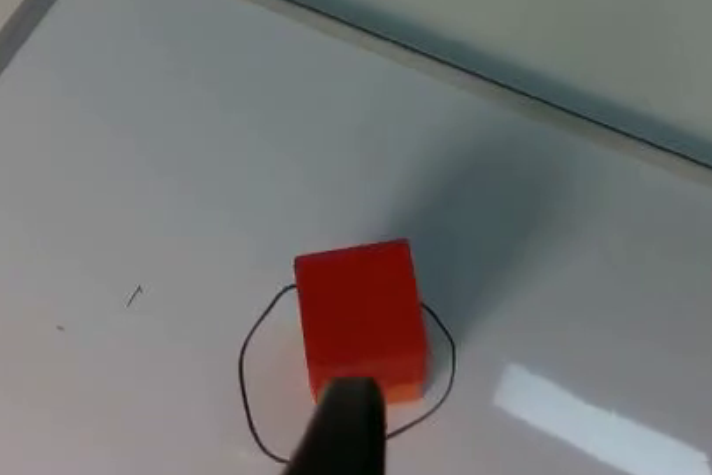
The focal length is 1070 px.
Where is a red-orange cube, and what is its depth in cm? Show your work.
Location: (356, 291)
Endpoints: (304, 334), (421, 317)
Apparent size = sqrt((421 - 304)^2 + (334 - 317)^2) = 118 px
Physical size ≈ 4.8 cm
Distance = focal length * physical size / apparent size = 1070 * 4.8 / 118 = 43.5 cm
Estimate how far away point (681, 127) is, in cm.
58.9
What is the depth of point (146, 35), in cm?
62.7
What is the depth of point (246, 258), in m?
0.562
